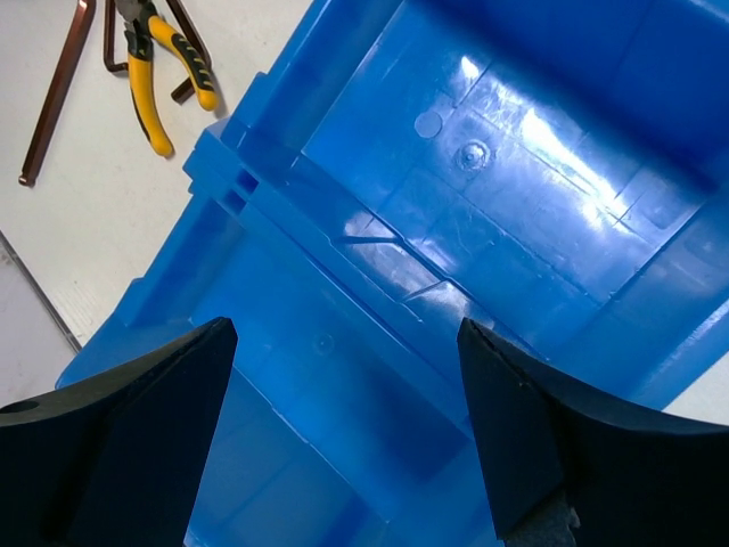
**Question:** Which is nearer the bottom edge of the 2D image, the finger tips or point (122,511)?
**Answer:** point (122,511)

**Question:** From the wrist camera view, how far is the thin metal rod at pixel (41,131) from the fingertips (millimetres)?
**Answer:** 375

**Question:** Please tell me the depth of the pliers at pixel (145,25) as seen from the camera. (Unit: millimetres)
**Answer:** 319

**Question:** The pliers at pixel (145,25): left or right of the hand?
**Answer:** left

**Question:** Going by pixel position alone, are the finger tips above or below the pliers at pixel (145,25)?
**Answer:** below

